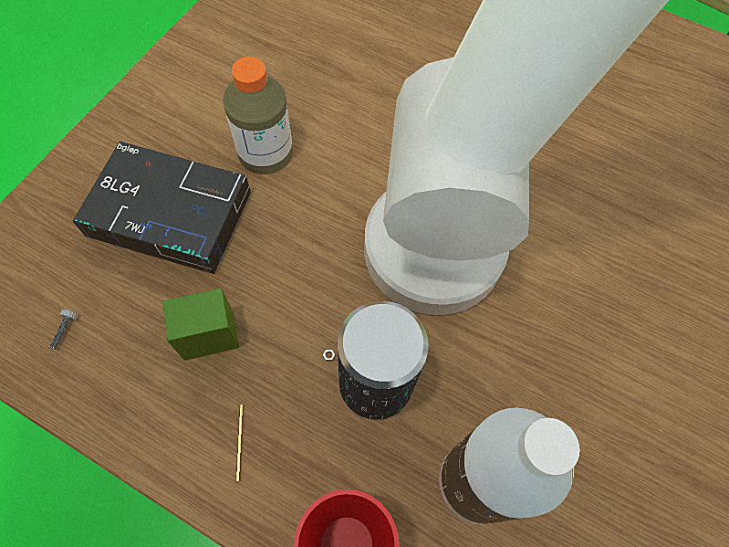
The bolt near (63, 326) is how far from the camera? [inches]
21 in

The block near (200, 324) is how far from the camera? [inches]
19 in

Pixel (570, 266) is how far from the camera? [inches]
23 in

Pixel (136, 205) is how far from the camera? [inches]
22 in

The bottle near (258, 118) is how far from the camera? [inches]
22 in

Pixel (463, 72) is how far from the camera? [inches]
14 in

